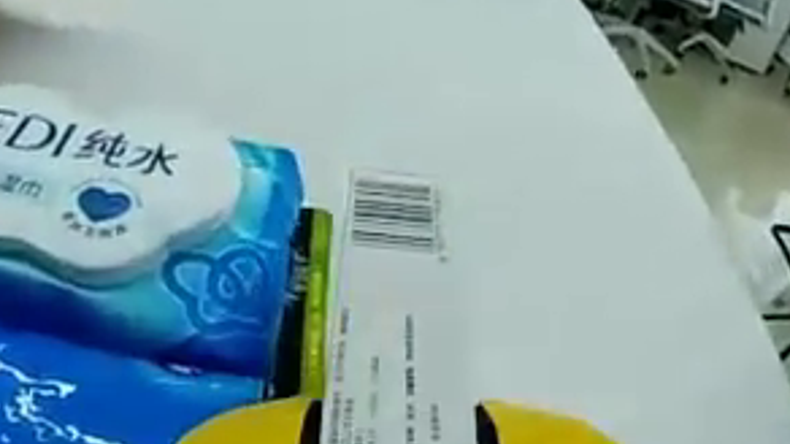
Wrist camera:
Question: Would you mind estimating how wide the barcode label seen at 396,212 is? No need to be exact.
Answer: 2 cm.

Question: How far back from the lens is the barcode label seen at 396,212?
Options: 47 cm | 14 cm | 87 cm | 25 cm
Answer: 14 cm

